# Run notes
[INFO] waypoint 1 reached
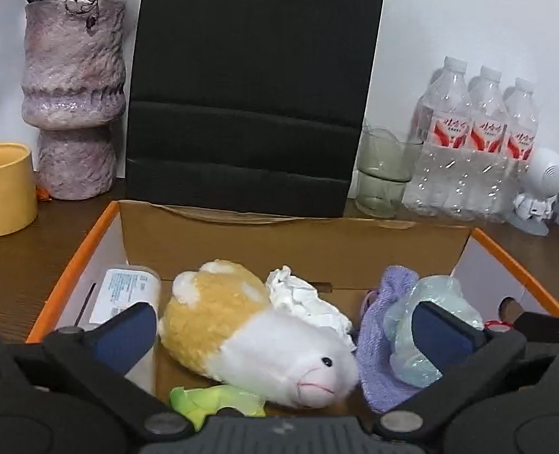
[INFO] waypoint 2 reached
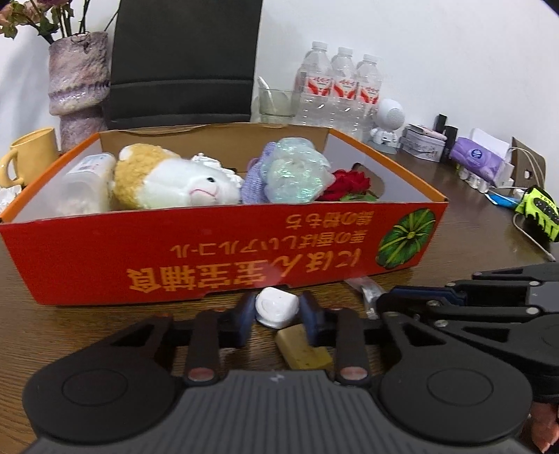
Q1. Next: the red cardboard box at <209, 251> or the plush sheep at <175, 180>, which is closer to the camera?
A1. red cardboard box

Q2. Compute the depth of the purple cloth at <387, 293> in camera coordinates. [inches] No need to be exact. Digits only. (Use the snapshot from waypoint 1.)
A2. 11

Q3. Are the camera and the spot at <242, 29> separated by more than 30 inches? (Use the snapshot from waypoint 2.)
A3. no

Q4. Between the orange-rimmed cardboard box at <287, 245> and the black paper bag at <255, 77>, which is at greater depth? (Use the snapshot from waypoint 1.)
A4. black paper bag

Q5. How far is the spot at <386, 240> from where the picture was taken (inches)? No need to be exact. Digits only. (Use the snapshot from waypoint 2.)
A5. 7

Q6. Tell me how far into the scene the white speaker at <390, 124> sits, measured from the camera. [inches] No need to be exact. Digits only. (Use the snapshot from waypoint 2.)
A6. 21

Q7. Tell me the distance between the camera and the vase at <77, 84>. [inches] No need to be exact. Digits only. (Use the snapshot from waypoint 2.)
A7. 11

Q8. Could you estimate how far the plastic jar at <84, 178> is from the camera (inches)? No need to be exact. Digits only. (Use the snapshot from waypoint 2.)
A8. 6

